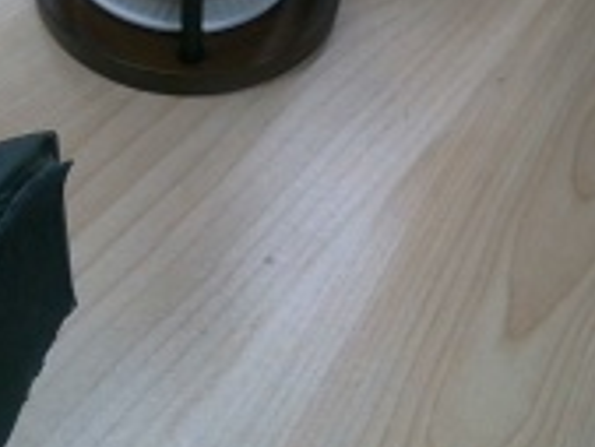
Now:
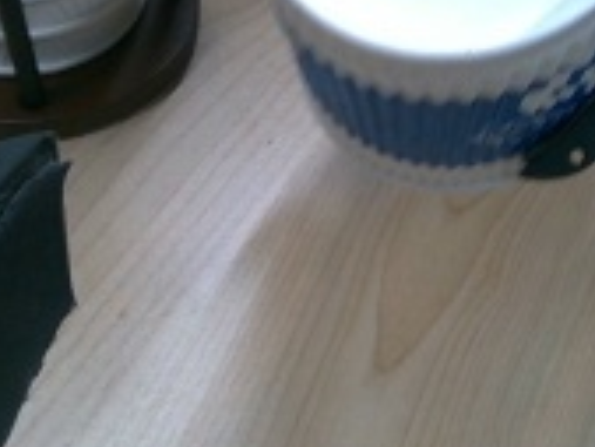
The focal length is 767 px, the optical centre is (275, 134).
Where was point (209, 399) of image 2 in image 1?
[349, 346]
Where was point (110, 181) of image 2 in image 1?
[258, 136]
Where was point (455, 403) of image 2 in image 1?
[584, 375]
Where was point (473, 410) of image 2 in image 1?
out of view
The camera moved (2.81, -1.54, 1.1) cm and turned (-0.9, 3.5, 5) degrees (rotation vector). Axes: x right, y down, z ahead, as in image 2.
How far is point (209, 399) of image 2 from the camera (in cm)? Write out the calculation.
Match in image 1: (349, 346)
Lens distortion: small
Without the rotation = (349, 346) rotated by (0.9, -3.5, -5) degrees = (319, 327)
Parallax in x = 319 - 209 = 110 px
Pixels from centre = 319 - 275 = 44 px
Depth = (focal length · move right - pixels from centre · move ahead) / parallax = (767 · 2.81 - 44 · 1.1) / 110 = (2155.27 - 48.4) / 110 = 2106.87 / 110 = 19.2 cm
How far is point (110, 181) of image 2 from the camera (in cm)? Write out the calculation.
Match in image 1: (258, 136)
Lens distortion: small
Without the rotation = (258, 136) rotated by (0.9, -3.5, -5) degrees = (211, 127)
Parallax in x = 211 - 110 = 101 px
Pixels from centre = 211 - 275 = -64 px
Depth = (focal length · move right - pixels from centre · move ahead) / parallax = (767 · 2.81 - (-64) · 1.1) / 101 = (2155.27 - (-70.4)) / 101 = 2225.67 / 101 = 22.0 cm
